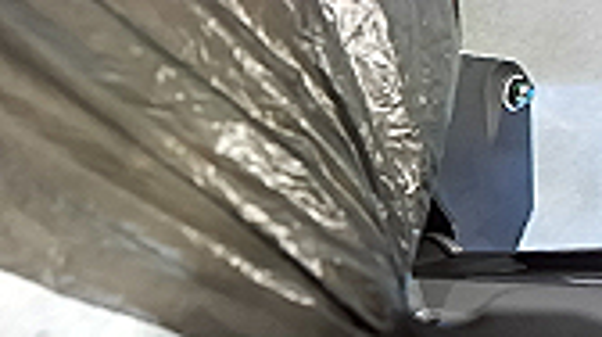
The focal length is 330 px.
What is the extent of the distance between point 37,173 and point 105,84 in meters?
0.038

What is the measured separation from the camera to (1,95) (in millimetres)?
106

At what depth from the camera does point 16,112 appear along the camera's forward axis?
0.107 meters

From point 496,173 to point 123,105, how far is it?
0.553m

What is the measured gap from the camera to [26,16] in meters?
0.109

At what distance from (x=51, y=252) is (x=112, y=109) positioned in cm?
5.9

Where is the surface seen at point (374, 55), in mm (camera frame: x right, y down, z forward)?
(31, -48, 138)

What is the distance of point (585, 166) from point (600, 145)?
97 millimetres

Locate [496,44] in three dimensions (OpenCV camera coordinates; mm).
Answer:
(536, -340, 891)

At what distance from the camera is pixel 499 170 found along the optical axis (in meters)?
0.522

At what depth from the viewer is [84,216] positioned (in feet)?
0.371

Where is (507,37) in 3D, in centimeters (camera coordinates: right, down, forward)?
(57.2, -36.4, 90.1)

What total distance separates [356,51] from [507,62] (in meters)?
0.503

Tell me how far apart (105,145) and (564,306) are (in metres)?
0.272

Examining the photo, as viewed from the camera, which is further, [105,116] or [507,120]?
[507,120]

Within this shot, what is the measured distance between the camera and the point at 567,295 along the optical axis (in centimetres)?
21.3

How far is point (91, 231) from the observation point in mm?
115

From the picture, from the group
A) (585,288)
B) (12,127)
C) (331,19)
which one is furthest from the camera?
(585,288)

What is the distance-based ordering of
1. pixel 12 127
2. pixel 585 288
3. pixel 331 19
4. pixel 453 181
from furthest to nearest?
pixel 453 181, pixel 585 288, pixel 331 19, pixel 12 127

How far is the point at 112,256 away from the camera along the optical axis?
0.118 meters

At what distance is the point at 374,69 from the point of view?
13.9 centimetres

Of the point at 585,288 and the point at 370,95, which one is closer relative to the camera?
the point at 370,95

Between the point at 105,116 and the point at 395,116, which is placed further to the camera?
the point at 395,116
